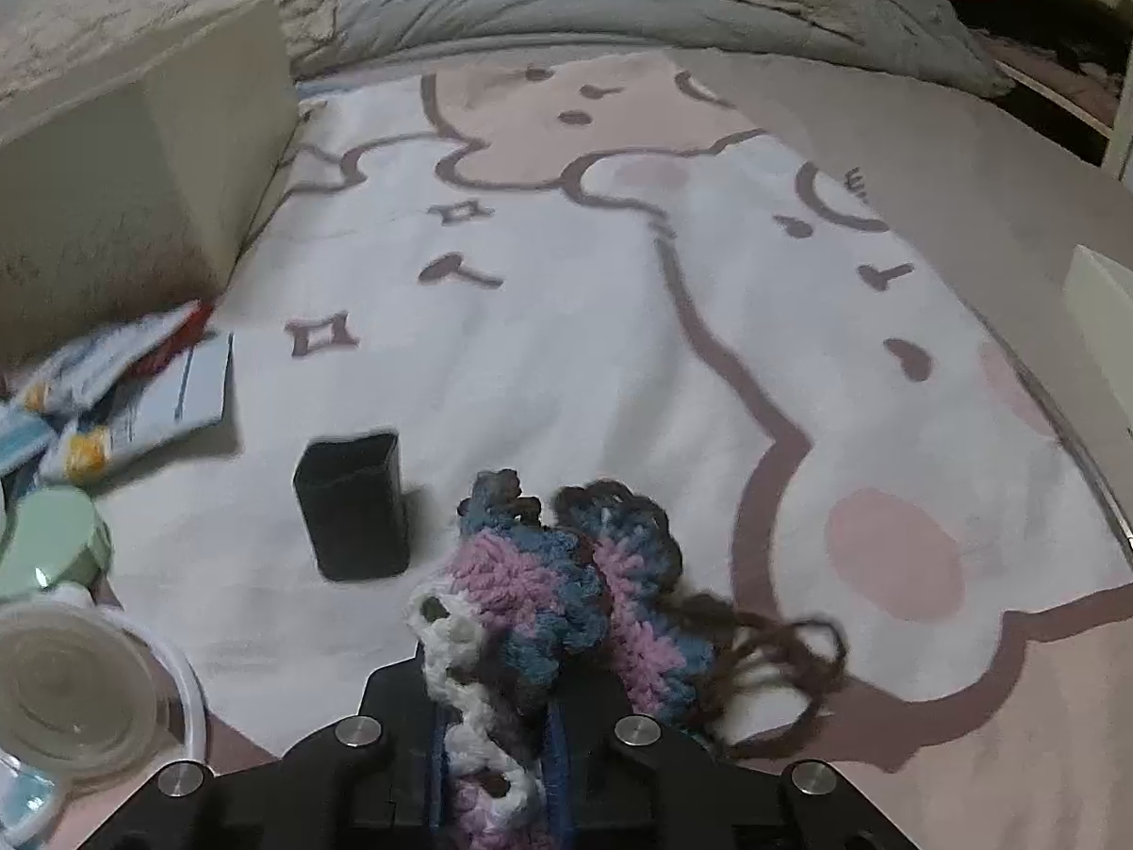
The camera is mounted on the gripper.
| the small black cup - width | 0.025 metres |
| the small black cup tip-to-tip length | 0.035 metres |
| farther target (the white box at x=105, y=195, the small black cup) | The white box |
